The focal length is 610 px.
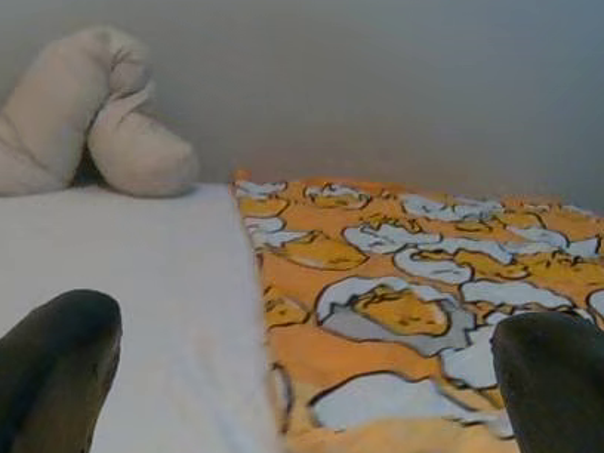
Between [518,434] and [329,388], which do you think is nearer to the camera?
[518,434]

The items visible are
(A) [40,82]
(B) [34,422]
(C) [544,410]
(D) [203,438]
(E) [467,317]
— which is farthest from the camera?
(A) [40,82]

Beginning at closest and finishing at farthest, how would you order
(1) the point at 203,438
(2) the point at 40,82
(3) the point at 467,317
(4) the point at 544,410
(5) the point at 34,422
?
1. (5) the point at 34,422
2. (4) the point at 544,410
3. (1) the point at 203,438
4. (3) the point at 467,317
5. (2) the point at 40,82

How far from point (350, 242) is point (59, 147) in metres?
0.537

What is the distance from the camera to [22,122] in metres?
1.019

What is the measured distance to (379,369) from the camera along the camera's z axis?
51.6 centimetres

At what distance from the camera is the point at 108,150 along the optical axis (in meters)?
1.054

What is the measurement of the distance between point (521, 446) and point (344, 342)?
1.535 feet

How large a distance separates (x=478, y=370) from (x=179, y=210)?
0.593 m

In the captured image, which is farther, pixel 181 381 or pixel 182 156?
pixel 182 156

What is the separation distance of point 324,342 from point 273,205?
0.539 meters

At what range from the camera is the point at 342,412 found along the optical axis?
433 mm

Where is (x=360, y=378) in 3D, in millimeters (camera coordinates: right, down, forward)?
(48, 125, 492)

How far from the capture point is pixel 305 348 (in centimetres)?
53.9

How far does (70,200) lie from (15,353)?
97.1cm

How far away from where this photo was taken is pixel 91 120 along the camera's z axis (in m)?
1.061

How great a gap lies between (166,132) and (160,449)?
2.621 ft

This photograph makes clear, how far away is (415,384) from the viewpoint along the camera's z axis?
49.7 cm

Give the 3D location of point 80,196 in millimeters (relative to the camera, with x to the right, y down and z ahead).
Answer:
(-376, -51, 1007)

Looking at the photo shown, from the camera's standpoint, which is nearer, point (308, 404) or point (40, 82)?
point (308, 404)

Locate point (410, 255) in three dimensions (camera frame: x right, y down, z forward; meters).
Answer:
(0.153, 0.043, 0.871)

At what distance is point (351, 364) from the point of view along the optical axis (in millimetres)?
516

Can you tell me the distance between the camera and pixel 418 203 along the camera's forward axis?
122.7cm
